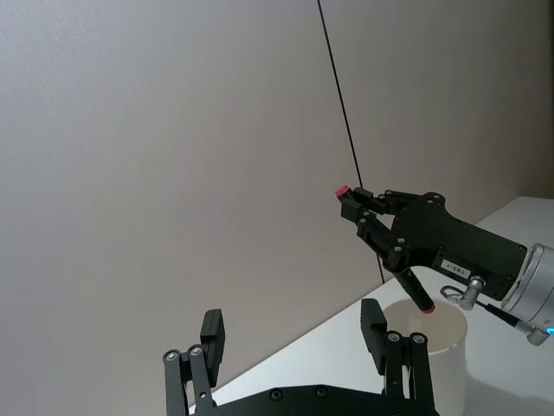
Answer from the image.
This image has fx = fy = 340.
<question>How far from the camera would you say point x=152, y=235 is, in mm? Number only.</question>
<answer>424</answer>
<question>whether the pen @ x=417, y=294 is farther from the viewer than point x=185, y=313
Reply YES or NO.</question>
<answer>NO</answer>
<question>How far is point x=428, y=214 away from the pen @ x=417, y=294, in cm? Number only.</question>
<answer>7.4</answer>
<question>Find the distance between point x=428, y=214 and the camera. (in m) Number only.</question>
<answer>0.288</answer>
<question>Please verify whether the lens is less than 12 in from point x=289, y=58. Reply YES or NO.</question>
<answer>NO</answer>
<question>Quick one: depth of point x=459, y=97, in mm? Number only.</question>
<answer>642</answer>
